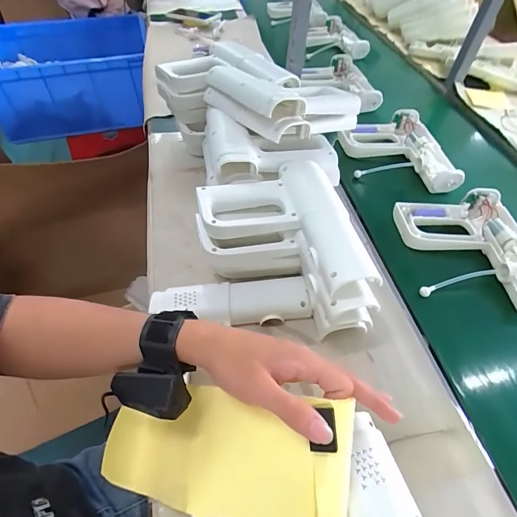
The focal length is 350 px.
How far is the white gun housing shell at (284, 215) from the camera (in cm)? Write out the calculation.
Endpoints: (197, 188), (379, 280)
Physical size ~ 24.9 cm
Size in pixels = sqrt((379 - 197)**2 + (280 - 188)**2) = 204 px
Distance = focal length * physical size / size in pixels = 350 * 24.9 / 204 = 42.7 cm
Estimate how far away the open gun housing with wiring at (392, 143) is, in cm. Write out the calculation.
Endpoints: (338, 132), (460, 185)
Physical size ~ 26.4 cm
Size in pixels = sqrt((460 - 338)**2 + (185 - 132)**2) = 133 px
Distance = focal length * physical size / size in pixels = 350 * 26.4 / 133 = 69.5 cm
